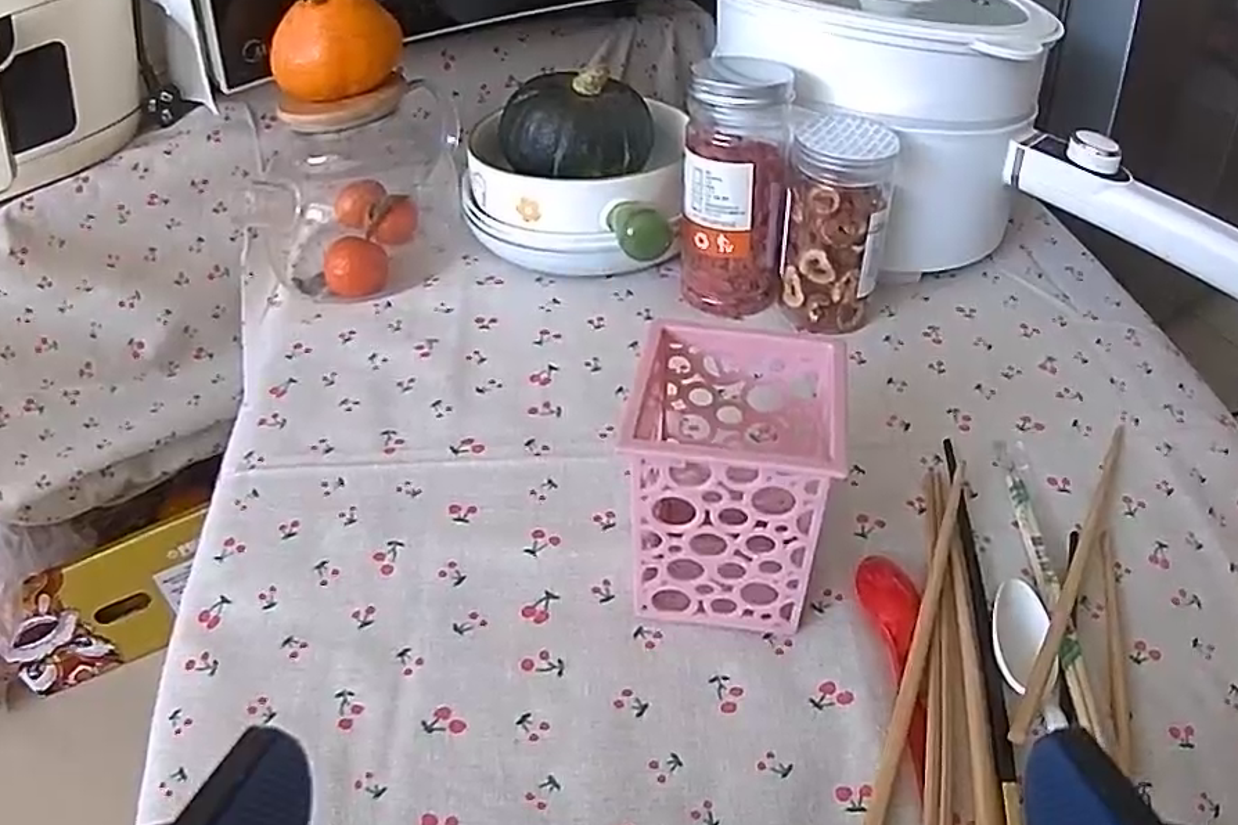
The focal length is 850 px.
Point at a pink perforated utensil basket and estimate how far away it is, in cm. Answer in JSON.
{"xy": [736, 421], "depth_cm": 35.3}
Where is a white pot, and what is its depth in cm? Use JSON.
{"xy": [935, 53], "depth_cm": 40.6}
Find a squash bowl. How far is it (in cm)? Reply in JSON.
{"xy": [543, 209], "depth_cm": 47.8}
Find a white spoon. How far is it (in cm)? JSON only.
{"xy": [1019, 615], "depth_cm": 33.8}
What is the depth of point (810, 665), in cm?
33.6
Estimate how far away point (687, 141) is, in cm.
44.1
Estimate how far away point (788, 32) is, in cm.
42.9
